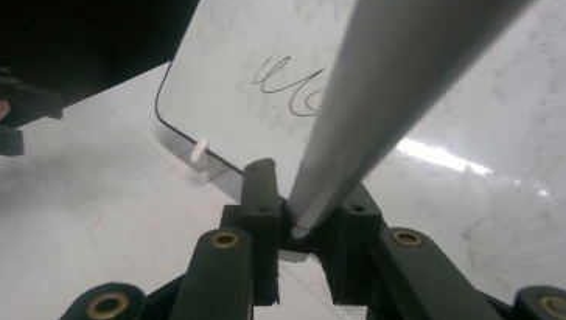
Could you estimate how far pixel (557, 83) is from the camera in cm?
15.5 centimetres
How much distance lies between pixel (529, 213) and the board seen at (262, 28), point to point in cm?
22.5 centimetres
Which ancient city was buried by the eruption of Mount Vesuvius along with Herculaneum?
Pompeii
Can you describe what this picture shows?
A dark robot gripper holds a long, pale grey rod-like object over a smudged whiteboard with a black scribble, with part of another dark gripper visible at the left edge.
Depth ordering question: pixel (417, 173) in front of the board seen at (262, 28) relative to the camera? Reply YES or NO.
YES
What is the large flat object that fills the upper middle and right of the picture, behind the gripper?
It is a whiteboard with a dark scribble on it.
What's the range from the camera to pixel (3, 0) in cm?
44.2 centimetres
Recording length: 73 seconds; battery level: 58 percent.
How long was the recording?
73 seconds
